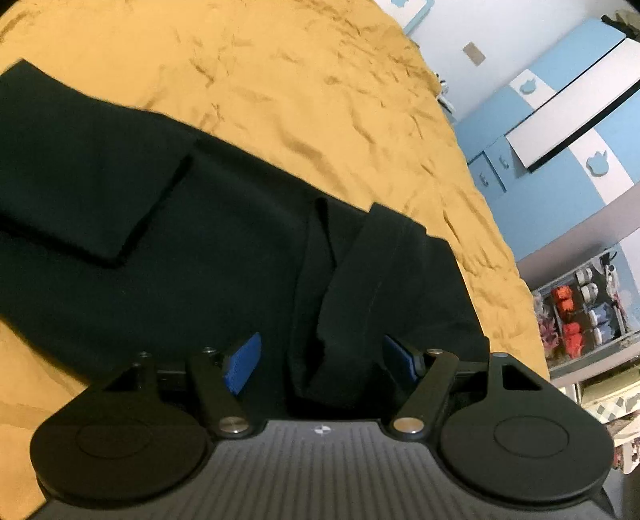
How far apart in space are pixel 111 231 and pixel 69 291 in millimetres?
42

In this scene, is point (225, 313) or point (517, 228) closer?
point (225, 313)

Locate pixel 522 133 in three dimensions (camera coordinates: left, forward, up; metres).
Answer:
(-1.148, 1.294, 0.751)

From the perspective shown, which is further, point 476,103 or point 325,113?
point 476,103

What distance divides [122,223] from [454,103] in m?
2.136

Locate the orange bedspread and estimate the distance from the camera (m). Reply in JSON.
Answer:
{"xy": [300, 99], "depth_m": 0.350}

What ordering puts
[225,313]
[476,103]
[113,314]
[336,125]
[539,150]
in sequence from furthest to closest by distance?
[476,103] → [539,150] → [336,125] → [225,313] → [113,314]

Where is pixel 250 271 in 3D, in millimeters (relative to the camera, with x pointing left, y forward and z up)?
(40, 174, -2)

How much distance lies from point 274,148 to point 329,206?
109 mm

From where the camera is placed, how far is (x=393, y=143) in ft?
1.291

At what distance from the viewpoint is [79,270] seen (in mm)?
116

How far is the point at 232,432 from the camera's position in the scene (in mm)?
60

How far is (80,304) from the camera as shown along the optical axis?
10.9 cm

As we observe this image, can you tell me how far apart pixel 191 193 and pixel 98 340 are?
0.360 ft

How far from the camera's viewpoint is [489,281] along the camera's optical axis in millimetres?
360

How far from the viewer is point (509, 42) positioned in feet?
3.948

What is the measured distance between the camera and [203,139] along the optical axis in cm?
20.2

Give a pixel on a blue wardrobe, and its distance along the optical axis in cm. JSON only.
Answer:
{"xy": [560, 160], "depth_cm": 105.7}

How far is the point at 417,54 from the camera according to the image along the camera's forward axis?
102.2cm
